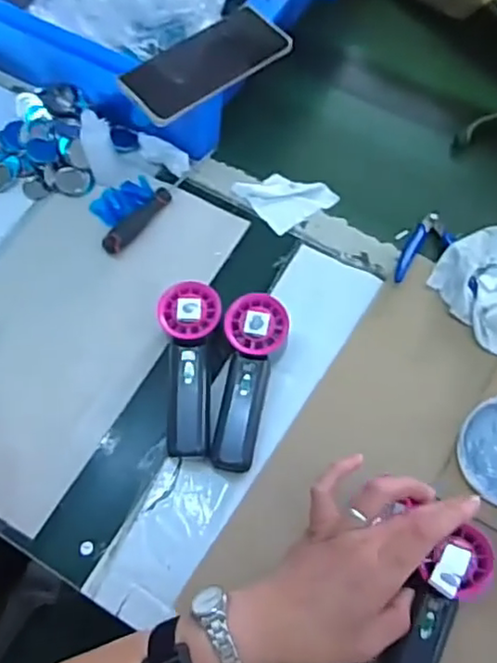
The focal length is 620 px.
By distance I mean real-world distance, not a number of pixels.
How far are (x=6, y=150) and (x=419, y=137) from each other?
0.477m

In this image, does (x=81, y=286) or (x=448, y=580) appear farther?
(x=81, y=286)

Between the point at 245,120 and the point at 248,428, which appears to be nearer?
the point at 248,428

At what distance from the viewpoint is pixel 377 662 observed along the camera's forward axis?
0.459 m

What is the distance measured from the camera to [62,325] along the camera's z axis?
0.613 meters

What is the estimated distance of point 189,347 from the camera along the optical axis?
56.4cm

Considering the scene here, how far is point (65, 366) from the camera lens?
1.963 ft

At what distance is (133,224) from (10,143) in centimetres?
19.1

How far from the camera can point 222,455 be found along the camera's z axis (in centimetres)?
53.0

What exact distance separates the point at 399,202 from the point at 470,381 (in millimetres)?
227

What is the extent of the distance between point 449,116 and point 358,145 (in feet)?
0.565

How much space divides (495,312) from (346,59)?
0.479 metres

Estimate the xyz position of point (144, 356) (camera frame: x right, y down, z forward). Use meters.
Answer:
(-0.102, 0.025, 0.607)

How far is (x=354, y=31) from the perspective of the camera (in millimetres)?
884

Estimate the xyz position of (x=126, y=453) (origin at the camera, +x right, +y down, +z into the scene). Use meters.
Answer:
(-0.112, 0.113, 0.563)

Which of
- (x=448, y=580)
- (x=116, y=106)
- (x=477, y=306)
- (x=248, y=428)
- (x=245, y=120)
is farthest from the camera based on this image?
(x=245, y=120)

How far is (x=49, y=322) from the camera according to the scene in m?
0.612

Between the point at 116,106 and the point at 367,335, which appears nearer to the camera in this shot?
the point at 367,335

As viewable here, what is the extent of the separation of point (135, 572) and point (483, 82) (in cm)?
72.4

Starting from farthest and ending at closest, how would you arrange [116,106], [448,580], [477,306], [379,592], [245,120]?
[245,120] → [116,106] → [477,306] → [448,580] → [379,592]

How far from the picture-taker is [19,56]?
28.91 inches

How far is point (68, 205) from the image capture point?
26.61 inches

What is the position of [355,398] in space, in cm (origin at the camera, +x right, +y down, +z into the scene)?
(9.9, 6.2, 57.0)
